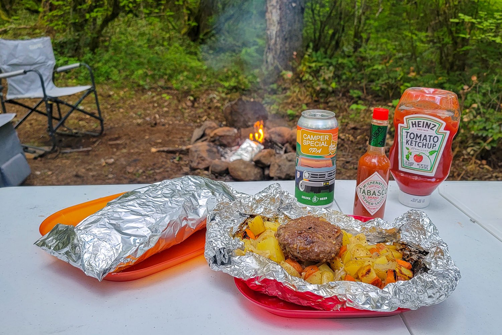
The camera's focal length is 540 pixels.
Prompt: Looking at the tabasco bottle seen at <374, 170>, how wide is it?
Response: roughly 0.047 m

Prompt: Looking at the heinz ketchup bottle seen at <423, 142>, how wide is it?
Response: roughly 0.095 m

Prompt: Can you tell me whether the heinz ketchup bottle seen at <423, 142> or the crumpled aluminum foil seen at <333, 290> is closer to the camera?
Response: The crumpled aluminum foil is closer to the camera.

